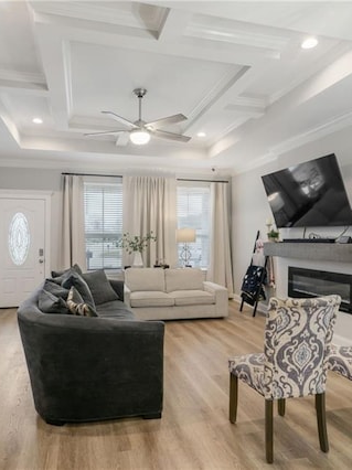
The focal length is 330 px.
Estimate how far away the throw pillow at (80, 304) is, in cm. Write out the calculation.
Opposite edges: (70, 288), (95, 316)
Real size ≈ 29.0 cm
Size in pixels = √((95 − 70)² + (316 − 288)²) = 38 px
Distance from the camera = focal length × real size ÷ size in pixels = 330 × 29.0 ÷ 38 = 251.8 cm
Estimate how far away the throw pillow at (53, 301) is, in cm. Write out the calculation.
Opposite edges: (37, 302), (66, 302)
Real size ≈ 22.0 cm
Size in pixels = 66 − 37 = 29 px
Distance from the camera = focal length × real size ÷ size in pixels = 330 × 22.0 ÷ 29 = 250.3 cm
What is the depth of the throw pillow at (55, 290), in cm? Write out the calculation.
Opposite edges: (44, 282), (67, 295)
Real size ≈ 25.1 cm
Size in pixels = √((67 − 44)² + (295 − 282)²) = 26 px
Distance from the camera = focal length × real size ÷ size in pixels = 330 × 25.1 ÷ 26 = 318.6 cm
